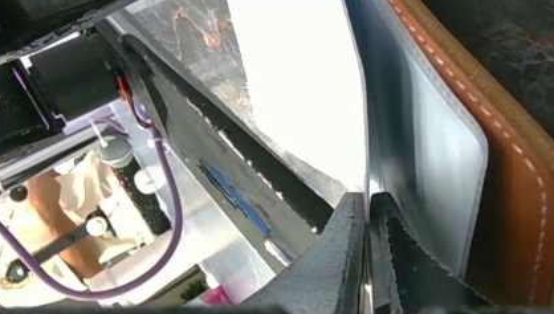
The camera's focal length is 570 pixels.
The camera is separated from pixel (501, 105) by 99 mm.
Measured point to point, pixel (530, 183) and pixel (534, 252) are 16 mm apart.
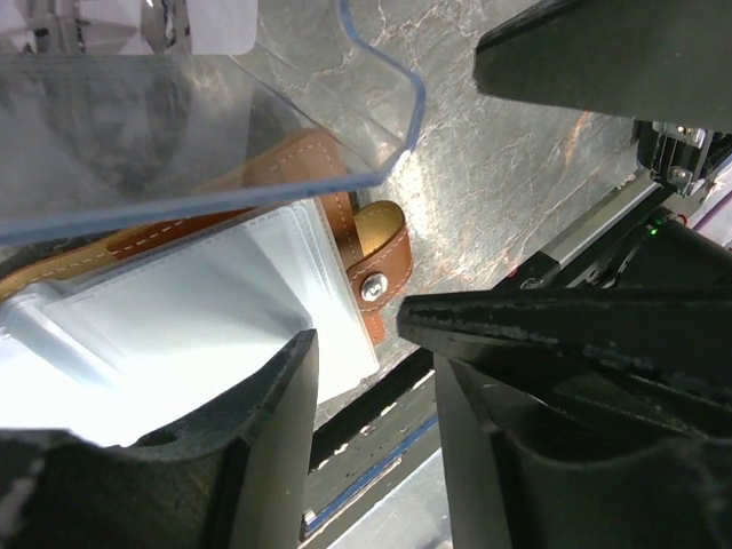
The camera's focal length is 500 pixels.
The camera is separated from pixel (591, 440) by 69 mm.
Measured point to point, pixel (615, 81) and pixel (534, 304) are 65 mm apart.
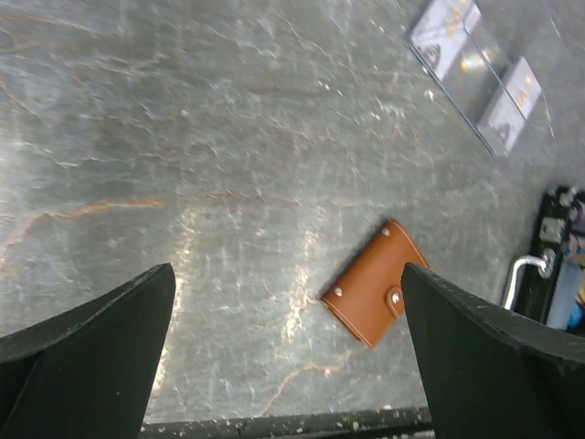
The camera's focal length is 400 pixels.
The camera is separated from pixel (188, 58) by 268 mm.
Measured point to point, pixel (155, 355) and pixel (98, 34) are 206 mm apart.
